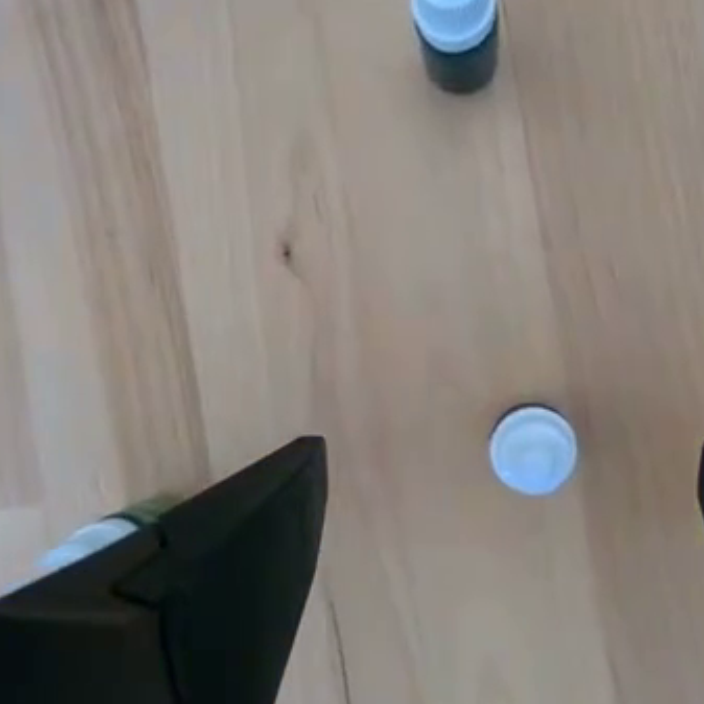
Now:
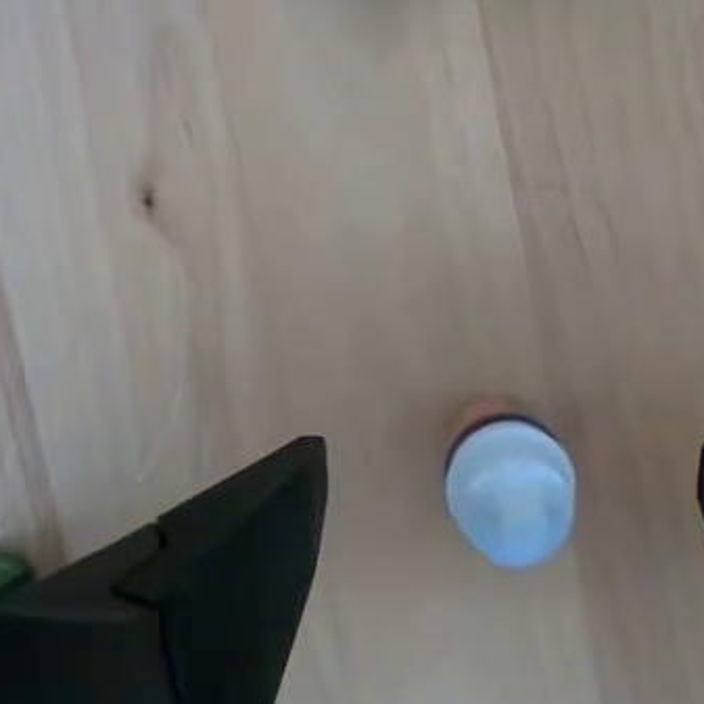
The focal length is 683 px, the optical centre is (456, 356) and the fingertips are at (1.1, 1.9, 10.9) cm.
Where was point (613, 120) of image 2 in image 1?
[617, 203]
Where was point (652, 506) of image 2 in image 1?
[641, 477]
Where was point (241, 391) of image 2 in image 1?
[346, 386]
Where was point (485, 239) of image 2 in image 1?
[523, 286]
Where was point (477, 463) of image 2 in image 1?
[512, 438]
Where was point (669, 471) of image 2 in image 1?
[655, 450]
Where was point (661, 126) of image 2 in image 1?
[652, 207]
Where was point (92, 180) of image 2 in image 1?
[250, 239]
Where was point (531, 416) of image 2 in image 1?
[551, 406]
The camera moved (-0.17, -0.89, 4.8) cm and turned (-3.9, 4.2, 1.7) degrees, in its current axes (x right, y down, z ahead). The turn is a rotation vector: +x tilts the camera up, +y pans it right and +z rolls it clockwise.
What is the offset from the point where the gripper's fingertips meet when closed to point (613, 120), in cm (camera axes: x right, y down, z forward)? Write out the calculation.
Same point in image 1: (617, 203)
Lens distortion: small
Without the rotation = (617, 203) rotated by (3.9, -4.2, -1.7) degrees = (562, 152)
Parallax in x = 562 − 613 = -51 px
Pixels from centre = 562 − 456 = 106 px
Depth = (focal length × move right − pixels from centre × move ahead) ÷ parallax = (683 × (-0.17) − 106 × 4.8) ÷ (-51) = (-116.11 − 508.8) ÷ (-51) = -624.91 ÷ (-51) = 12.3 cm
Right of the camera = (x − centre x) × depth ÷ focal length = (613 − 456) × 12.3 ÷ 683 = 2.8 cm
Down from the camera = (y − centre y) × depth ÷ focal length = (120 − 356) × 12.3 ÷ 683 = -4.3 cm
From the fingertips = (right, down, depth) − fingertips = (2.8, -4.3, 12.3) − (1.1, 1.9, 10.9) = (1.7, -6.2, 1.4) cm
Between the fingers? no
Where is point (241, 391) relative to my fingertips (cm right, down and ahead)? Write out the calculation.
Same point in image 1: (346, 386)
Lens distortion: small
Without the rotation = (346, 386) rotated by (3.9, -4.2, -1.7) degrees = (294, 344)
Parallax in x = 294 − 241 = 53 px
Pixels from centre = 294 − 456 = -162 px
Depth = (focal length × move right − pixels from centre × move ahead) ÷ parallax = (683 × (-0.17) − (-162) × 4.8) ÷ 53 = (-116.11 − (-777.6)) ÷ 53 = 661.49 ÷ 53 = 12.5 cm
Right of the camera = (x − centre x) × depth ÷ focal length = (241 − 456) × 12.5 ÷ 683 = -3.9 cm
Down from the camera = (y − centre y) × depth ÷ focal length = (391 − 356) × 12.5 ÷ 683 = 0.6 cm
From the fingertips = (right, down, depth) − fingertips = (-3.9, 0.6, 12.5) − (1.1, 1.9, 10.9) = (-5.0, -1.3, 1.6) cm
Between the fingers? no
